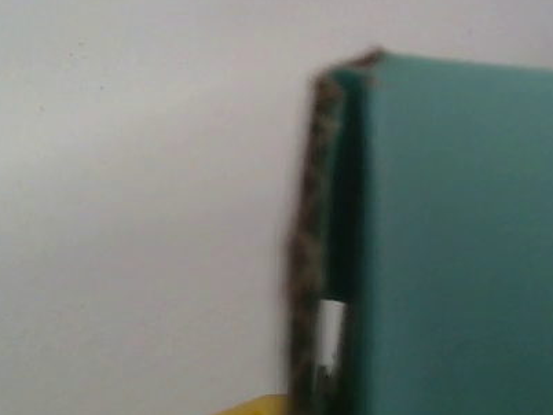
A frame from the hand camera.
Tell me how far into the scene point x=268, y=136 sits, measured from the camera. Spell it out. One hundred seventy-five millimetres
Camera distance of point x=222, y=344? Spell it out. One hundred thirty-one millimetres
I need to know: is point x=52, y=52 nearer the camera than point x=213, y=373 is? Nope
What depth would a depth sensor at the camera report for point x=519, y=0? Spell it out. Two hundred thirty-three millimetres
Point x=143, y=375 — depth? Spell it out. One hundred twenty-five millimetres
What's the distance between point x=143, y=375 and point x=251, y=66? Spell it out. One hundred seventeen millimetres
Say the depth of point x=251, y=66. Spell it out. One hundred ninety-seven millimetres
